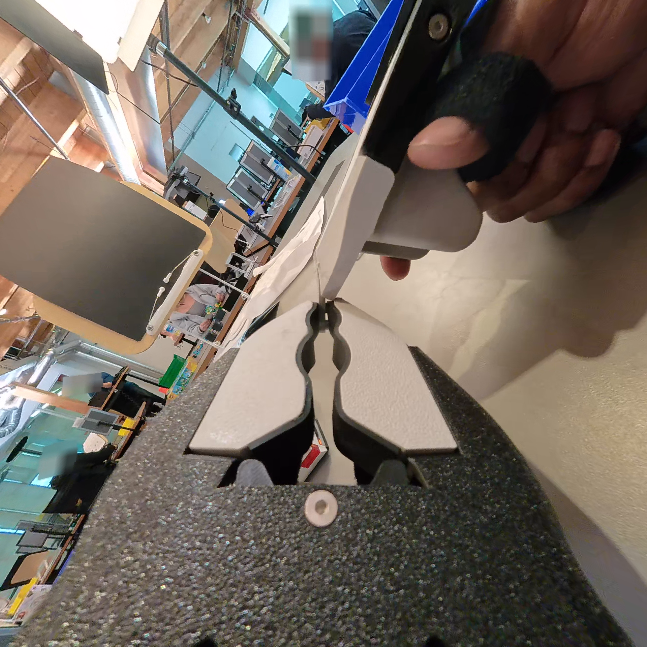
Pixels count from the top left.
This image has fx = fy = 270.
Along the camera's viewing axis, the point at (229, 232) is 216.5 cm out.
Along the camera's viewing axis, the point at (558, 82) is 10.0 cm out.
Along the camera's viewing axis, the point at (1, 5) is 43.6 cm out.
